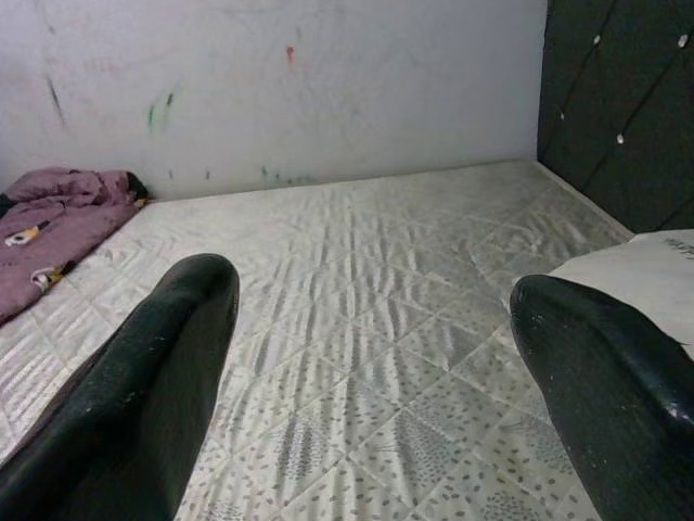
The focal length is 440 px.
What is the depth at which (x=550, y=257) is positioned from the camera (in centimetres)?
84.8

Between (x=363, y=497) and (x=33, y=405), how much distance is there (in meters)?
0.532

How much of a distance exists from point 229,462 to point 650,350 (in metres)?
0.553

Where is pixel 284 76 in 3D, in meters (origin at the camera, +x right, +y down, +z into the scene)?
(-0.176, -0.524, 1.271)

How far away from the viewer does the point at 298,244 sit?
3.362 feet

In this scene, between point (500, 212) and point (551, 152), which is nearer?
point (500, 212)

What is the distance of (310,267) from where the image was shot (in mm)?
926

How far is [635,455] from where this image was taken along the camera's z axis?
6.4cm

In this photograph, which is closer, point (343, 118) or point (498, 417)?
point (498, 417)

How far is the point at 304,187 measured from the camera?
1.375m

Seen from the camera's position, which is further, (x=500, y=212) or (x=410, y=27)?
(x=410, y=27)

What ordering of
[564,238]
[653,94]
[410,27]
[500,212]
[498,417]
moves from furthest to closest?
[410,27]
[500,212]
[564,238]
[653,94]
[498,417]

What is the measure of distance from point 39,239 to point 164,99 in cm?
52.7

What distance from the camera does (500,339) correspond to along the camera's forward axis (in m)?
0.670

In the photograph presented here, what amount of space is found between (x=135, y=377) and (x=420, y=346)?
64.0 cm

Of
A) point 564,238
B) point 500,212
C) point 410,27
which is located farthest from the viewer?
point 410,27

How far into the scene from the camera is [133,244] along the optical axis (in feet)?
3.790

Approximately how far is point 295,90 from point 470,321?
89.5 centimetres

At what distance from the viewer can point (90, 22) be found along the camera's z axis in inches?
48.42

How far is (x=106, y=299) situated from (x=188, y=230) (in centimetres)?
32.1

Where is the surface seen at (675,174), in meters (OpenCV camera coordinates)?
(0.561, -0.143, 0.745)

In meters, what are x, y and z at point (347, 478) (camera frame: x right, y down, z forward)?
(0.002, 0.248, 0.496)

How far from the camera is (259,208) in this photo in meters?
1.263
